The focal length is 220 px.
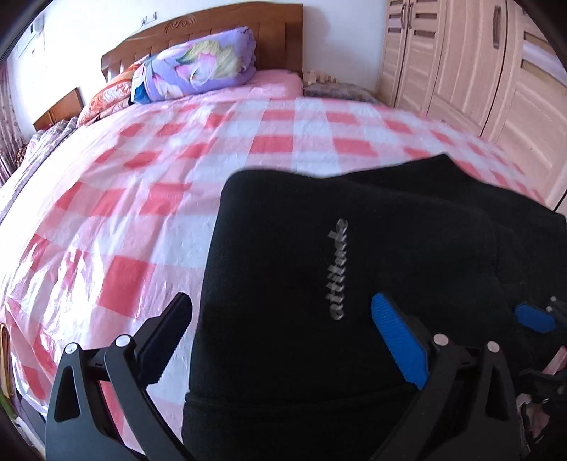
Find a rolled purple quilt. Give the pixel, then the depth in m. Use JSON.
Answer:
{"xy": [198, 67], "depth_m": 0.766}

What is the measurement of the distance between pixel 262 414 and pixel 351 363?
0.056 metres

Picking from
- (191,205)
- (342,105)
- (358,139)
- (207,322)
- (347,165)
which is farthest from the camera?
(342,105)

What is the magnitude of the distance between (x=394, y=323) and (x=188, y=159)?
0.300 m

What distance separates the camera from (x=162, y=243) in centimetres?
18.5

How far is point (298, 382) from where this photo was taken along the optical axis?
98mm

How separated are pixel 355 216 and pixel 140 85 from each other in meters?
1.307

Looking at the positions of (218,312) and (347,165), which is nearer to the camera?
(218,312)

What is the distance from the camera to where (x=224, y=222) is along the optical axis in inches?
5.76

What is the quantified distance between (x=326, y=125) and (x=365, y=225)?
0.793 ft

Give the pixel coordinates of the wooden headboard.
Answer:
[221,17]

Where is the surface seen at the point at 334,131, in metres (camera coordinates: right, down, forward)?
(0.080, -0.159, 0.305)

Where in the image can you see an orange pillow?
(106, 95)

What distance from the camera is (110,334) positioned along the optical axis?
0.126 meters

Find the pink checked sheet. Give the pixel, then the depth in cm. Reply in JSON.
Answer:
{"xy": [142, 213], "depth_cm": 21.0}

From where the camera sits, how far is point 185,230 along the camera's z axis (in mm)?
193

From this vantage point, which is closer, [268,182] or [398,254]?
[398,254]

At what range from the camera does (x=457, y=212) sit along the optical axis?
144mm

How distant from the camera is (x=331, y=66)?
1262 millimetres

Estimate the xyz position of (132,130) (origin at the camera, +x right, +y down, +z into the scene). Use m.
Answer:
(-0.330, -0.230, 0.359)

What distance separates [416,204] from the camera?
0.154 m

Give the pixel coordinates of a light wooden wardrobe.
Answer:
(478,71)
